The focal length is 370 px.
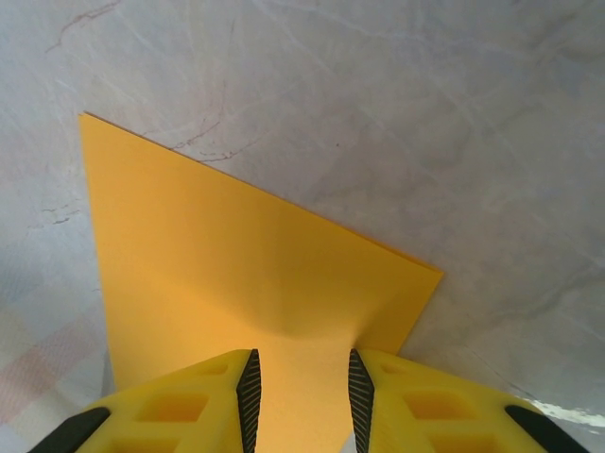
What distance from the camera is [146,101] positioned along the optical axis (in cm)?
8.4

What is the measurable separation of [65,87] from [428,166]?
90mm

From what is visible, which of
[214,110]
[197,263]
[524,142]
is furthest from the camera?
[197,263]

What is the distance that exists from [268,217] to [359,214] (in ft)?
0.07

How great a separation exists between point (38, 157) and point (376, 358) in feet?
0.37

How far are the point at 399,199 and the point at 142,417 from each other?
0.193ft

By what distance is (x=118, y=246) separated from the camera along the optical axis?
11.5cm

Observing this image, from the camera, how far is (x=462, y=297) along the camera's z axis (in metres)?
0.07

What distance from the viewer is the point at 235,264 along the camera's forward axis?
96mm

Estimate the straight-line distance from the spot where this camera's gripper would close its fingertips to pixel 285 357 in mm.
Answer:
13

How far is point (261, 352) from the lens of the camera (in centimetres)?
10.8

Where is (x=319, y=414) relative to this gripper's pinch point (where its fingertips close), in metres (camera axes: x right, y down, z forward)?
(0.005, 0.021, 0.017)

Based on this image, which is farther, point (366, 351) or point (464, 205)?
point (366, 351)

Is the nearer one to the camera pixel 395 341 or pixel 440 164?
pixel 440 164

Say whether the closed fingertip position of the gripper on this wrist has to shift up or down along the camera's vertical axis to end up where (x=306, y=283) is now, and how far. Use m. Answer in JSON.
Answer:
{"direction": "up", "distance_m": 0.022}

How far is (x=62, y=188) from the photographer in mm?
113

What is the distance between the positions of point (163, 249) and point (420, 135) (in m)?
0.08

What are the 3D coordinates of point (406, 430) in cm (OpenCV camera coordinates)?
(1.7, 3.1, 5.6)

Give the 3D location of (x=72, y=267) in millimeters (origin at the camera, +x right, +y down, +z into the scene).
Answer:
(-81, 14, 133)

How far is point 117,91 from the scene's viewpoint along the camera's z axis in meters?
0.09

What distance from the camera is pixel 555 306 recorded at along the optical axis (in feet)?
0.21

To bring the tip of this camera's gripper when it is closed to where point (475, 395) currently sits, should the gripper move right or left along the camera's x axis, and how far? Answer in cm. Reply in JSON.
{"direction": "right", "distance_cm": 3.0}

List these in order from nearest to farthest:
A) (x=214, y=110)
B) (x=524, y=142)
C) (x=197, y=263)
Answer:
(x=524, y=142), (x=214, y=110), (x=197, y=263)

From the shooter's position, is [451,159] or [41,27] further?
[41,27]

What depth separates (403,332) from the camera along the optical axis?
0.08 m

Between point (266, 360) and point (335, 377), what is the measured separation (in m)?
0.02

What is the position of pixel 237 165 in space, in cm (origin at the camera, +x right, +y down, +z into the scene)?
(-1.3, -1.4, 8.1)
